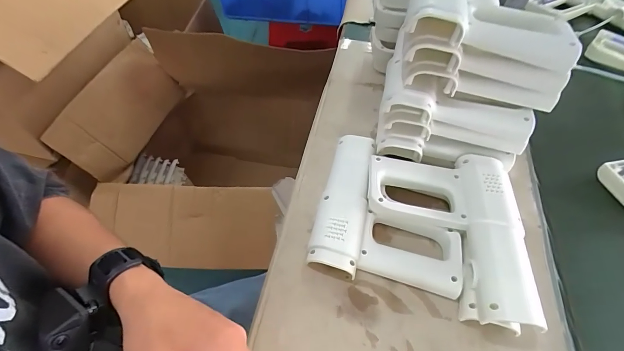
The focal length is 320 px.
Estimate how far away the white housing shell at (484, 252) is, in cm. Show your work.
Endpoints: (372, 156), (546, 329)
Actual span ≈ 29.8 cm
Apparent span = √((546 − 372)² + (329 − 156)²) = 245 px
Distance from the camera = focal length × actual span ÷ apparent span = 320 × 29.8 ÷ 245 = 38.9 cm
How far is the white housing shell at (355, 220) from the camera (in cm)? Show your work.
Endpoints: (309, 238), (462, 276)
Actual span ≈ 20.7 cm
Apparent span = √((462 − 309)² + (276 − 238)²) = 158 px
Distance from the camera = focal length × actual span ÷ apparent span = 320 × 20.7 ÷ 158 = 41.9 cm
